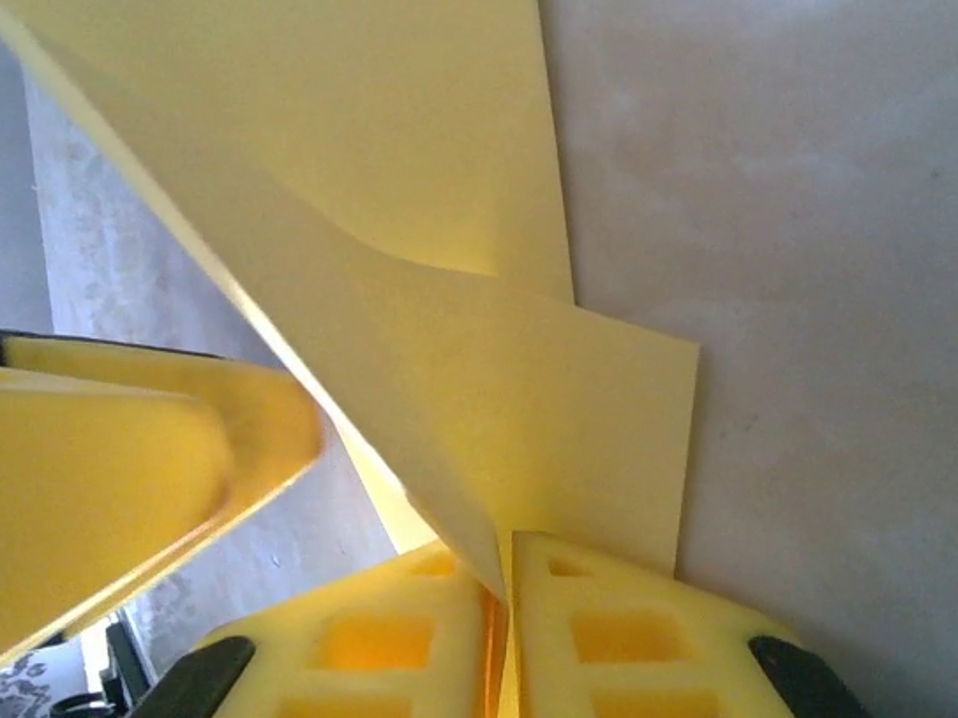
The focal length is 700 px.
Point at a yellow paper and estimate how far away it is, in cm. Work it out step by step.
Pixel: (300, 57)
Edge pixels: (228, 294), (537, 28)
Span in pixels = √((537 − 228)² + (294 − 28)²) = 408 px
Physical span ≈ 4.8 cm
Distance from the camera = focal length × physical span / span in pixels = 700 × 4.8 / 408 = 8.2 cm
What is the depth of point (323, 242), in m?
0.078
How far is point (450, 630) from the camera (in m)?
0.065
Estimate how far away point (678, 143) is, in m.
0.074
